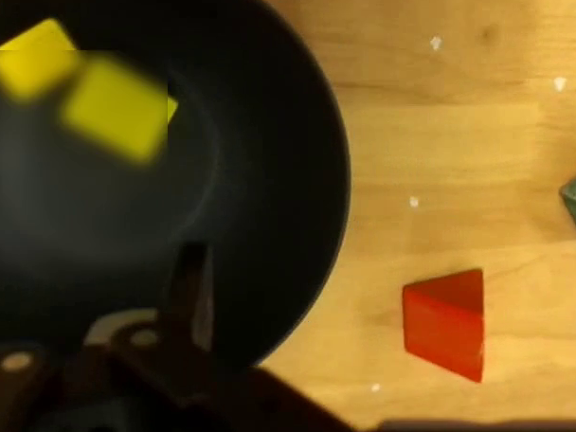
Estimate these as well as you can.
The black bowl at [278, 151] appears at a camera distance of 288 mm.
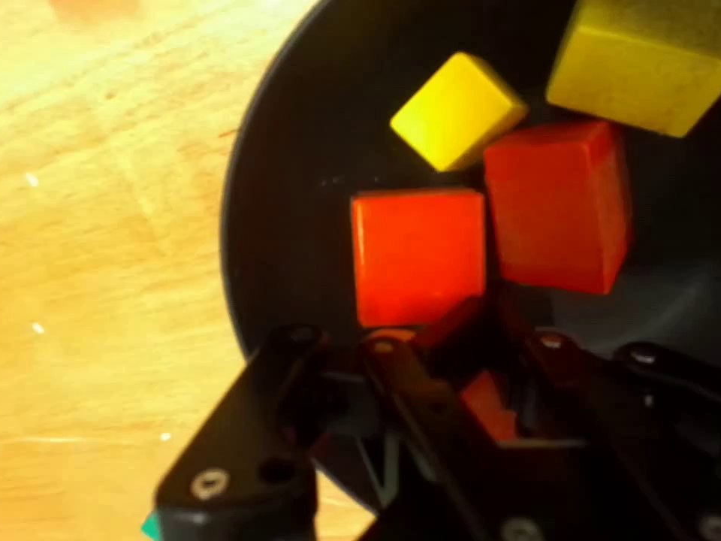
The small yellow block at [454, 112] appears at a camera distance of 138 mm.
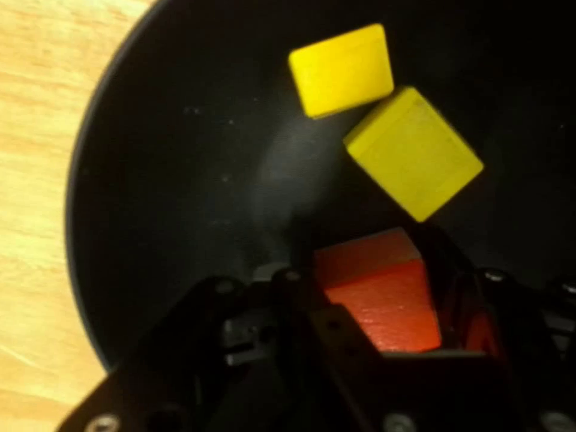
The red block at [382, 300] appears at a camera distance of 147 mm.
